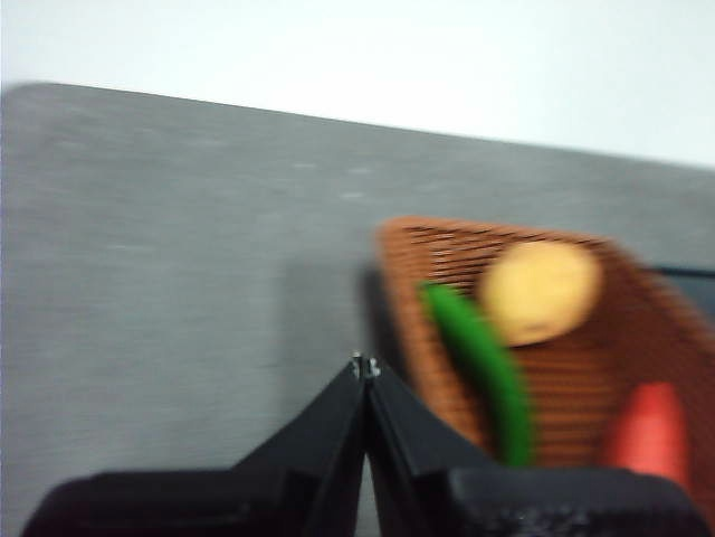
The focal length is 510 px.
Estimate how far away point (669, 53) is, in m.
0.773
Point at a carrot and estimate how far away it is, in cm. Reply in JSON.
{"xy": [654, 431], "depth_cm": 26.6}
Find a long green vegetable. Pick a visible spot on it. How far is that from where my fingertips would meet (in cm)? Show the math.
Where the fingertips would meet: at (365, 371), depth ≈ 13.3 cm
Long green vegetable: at (487, 375), depth ≈ 27.6 cm
Ahead = object depth - fingertip depth = 27.6 - 13.3 = 14.3 cm
Right of the fingertips ≈ 6.6 cm
Down from the fingertips ≈ 3.1 cm
Straight-line distance = √(ahead² + right² + down²) = √(14.3² + 6.6² + 3.1²) = 16.1 cm
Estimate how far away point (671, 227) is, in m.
0.620
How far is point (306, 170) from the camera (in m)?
0.563
